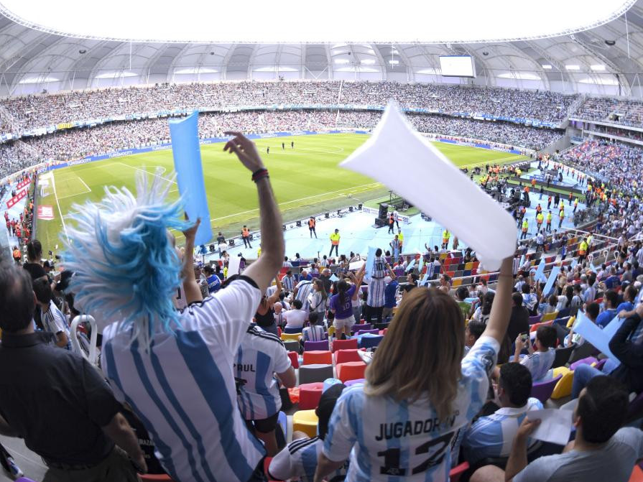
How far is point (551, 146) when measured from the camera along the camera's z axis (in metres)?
48.3

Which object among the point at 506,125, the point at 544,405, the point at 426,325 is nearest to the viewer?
the point at 426,325

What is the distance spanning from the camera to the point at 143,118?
59757mm

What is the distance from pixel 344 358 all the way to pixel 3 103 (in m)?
55.5

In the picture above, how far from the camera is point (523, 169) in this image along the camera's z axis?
37.5m

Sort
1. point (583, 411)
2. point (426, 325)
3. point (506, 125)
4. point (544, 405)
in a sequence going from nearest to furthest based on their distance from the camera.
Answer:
point (426, 325)
point (583, 411)
point (544, 405)
point (506, 125)

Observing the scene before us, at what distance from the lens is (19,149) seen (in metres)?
44.7

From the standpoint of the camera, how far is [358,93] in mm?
68086

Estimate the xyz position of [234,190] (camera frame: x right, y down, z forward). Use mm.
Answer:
(-5719, -3350, 31859)

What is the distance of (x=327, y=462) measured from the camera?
7.09 feet

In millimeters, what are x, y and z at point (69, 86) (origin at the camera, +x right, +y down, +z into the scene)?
(-28952, -17837, 56327)

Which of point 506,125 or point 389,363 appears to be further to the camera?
point 506,125

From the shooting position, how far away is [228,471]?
225 cm

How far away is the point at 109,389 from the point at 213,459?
2.02ft

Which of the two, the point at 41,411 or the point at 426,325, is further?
the point at 41,411

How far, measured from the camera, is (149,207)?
197 cm

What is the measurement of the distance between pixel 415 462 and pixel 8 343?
194 cm

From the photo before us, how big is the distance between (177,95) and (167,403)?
6711 centimetres

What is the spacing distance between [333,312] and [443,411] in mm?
8175

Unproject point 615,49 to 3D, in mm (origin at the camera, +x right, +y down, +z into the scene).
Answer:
(26812, -17445, 41458)

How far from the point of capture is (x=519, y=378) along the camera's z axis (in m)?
2.74

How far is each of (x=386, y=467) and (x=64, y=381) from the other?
1.53 metres
